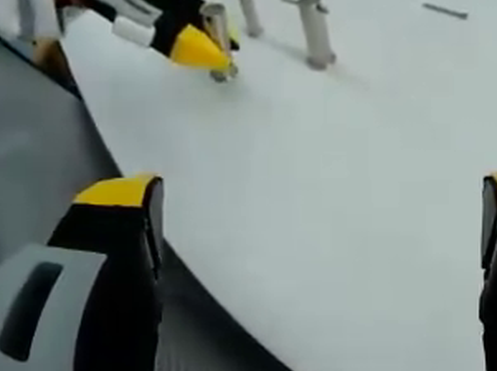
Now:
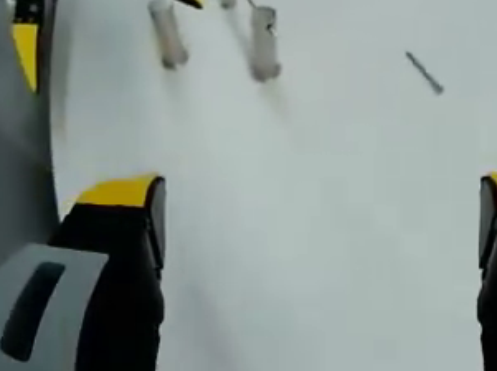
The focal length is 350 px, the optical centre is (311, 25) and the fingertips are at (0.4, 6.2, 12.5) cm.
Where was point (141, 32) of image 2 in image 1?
[191, 74]
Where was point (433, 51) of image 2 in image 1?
out of view
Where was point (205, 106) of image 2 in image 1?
[285, 104]
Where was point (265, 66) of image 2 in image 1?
[321, 56]
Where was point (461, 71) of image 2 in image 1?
out of view
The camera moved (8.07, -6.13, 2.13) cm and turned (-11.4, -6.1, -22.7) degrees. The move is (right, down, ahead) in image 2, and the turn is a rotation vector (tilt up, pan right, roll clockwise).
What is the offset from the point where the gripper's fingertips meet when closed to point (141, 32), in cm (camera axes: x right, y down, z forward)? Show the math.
Same point in image 1: (191, 74)
Lens distortion: too large to triangulate
Estimated depth ≈ 31.6 cm
Right of the camera ≈ -16.7 cm
Down from the camera ≈ 0.6 cm
Offset = (right, down, depth) - fingertips = (-16.7, 0.6, 31.6) - (0.4, 6.2, 12.5) = (-17.1, -5.6, 19.1) cm
Between the fingers? no
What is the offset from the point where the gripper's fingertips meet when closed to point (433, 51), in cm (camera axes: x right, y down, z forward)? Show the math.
Same point in image 1: out of view, so can't triangulate
Estimated depth ≈ 32.6 cm
Right of the camera ≈ 11.9 cm
Down from the camera ≈ 2.5 cm
Offset = (right, down, depth) - fingertips = (11.9, 2.5, 32.6) - (0.4, 6.2, 12.5) = (11.5, -3.7, 20.1) cm
Between the fingers? no
